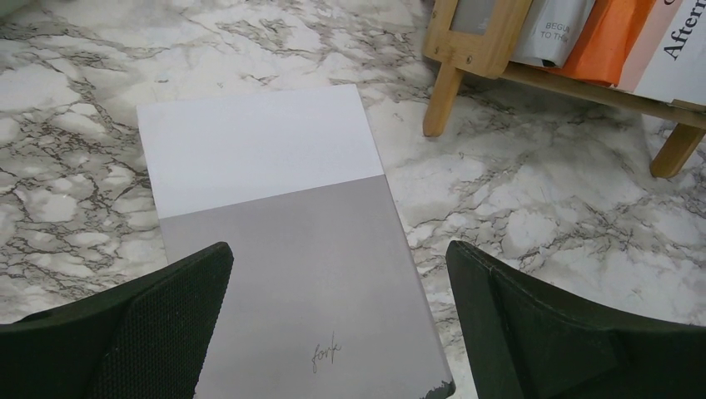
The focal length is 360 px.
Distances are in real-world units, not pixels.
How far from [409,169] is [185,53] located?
0.233 meters

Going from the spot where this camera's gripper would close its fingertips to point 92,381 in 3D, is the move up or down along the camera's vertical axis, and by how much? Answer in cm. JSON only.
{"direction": "down", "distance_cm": 1.7}

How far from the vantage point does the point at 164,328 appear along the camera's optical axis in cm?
9.6

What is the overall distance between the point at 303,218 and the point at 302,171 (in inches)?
1.47

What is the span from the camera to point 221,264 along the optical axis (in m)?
0.138

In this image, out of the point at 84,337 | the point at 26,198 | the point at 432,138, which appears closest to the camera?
the point at 84,337

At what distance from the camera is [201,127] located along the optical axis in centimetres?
26.5

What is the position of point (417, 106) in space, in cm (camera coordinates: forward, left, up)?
(38.6, -6.6, 10.4)

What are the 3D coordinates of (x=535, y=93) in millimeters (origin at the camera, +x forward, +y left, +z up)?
(451, -226, 139)

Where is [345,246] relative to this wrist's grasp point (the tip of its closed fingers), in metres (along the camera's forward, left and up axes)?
(0.129, 0.001, -0.014)

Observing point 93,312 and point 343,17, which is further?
point 343,17

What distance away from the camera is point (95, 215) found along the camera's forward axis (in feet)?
0.867

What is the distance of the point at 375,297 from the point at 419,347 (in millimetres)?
53

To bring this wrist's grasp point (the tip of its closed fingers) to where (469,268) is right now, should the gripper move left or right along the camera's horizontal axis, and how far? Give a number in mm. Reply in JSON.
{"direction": "right", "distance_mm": 46}

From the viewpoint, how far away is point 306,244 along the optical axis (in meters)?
0.269

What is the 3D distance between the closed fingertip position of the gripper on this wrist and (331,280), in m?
0.126

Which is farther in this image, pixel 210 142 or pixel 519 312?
pixel 210 142

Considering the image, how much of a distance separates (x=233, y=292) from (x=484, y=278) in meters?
0.187

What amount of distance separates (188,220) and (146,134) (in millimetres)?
68

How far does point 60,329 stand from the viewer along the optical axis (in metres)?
0.064

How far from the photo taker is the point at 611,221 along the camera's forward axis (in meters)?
0.431

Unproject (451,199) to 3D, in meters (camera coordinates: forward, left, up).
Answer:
(0.367, -0.097, 0.004)

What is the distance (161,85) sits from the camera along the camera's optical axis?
307 millimetres

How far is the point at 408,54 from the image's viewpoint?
1.323ft

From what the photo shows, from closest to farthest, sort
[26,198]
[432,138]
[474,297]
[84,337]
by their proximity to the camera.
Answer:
[84,337]
[474,297]
[26,198]
[432,138]

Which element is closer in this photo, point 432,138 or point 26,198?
point 26,198

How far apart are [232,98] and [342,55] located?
0.144 meters
